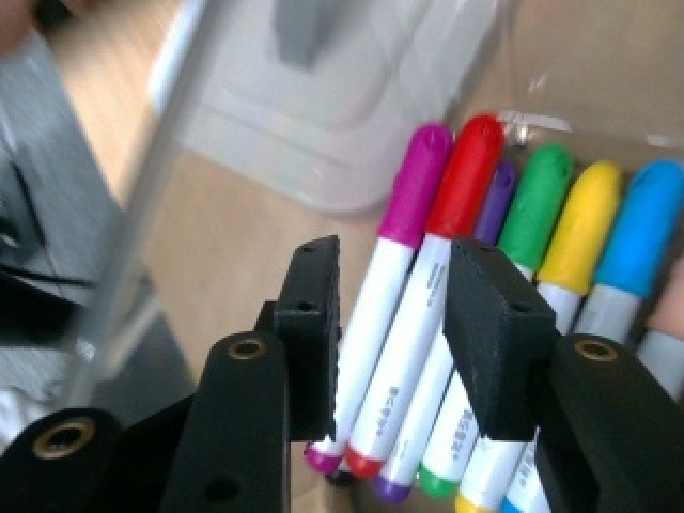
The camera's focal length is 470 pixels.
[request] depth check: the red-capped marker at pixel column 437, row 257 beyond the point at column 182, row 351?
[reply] no
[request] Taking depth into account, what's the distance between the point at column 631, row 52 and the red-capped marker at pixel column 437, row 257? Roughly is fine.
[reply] 11 cm
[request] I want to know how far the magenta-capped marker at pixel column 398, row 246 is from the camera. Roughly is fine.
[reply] 18 cm
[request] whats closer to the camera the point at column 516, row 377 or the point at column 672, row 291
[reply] the point at column 516, row 377
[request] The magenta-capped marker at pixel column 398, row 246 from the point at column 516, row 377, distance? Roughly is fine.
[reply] 10 cm
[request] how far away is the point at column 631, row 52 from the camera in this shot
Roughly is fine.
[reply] 18 cm
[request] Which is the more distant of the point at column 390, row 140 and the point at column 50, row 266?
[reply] the point at column 50, row 266
